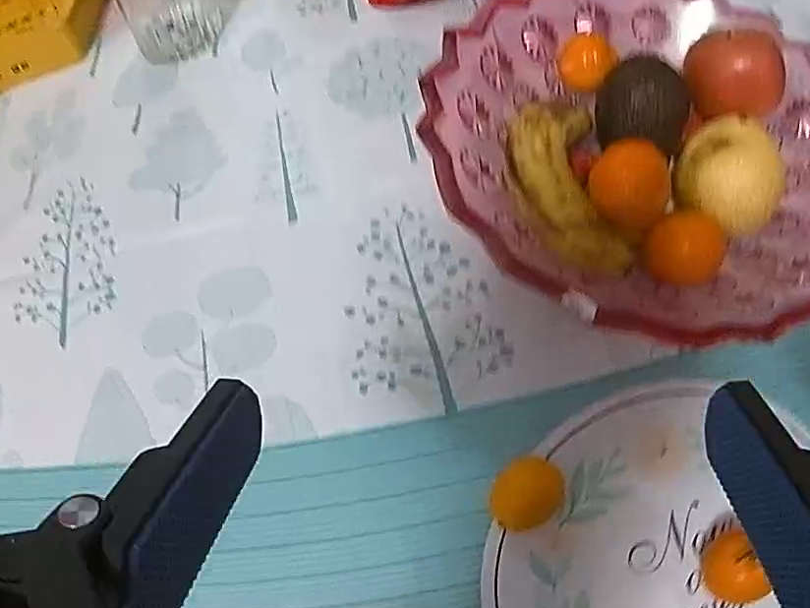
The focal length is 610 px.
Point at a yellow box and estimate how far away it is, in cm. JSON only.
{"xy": [34, 30], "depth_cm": 40.4}
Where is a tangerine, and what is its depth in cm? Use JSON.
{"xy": [586, 56], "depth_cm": 36.6}
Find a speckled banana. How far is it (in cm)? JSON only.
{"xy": [542, 132], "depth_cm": 32.4}
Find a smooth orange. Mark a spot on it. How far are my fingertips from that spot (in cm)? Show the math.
Where the fingertips would meet: at (475, 381), depth ≈ 13.1 cm
Smooth orange: at (629, 181), depth ≈ 28.9 cm
Ahead = object depth − fingertip depth = 28.9 − 13.1 = 15.8 cm
Right of the fingertips ≈ 7.5 cm
Down from the fingertips ≈ -5.6 cm
Total distance = √(ahead² + right² + down²) = √(15.8² + 7.5² + (-5.6)²) = 18.4 cm
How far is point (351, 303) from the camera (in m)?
0.327
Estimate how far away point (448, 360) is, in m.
0.311
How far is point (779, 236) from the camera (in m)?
0.324
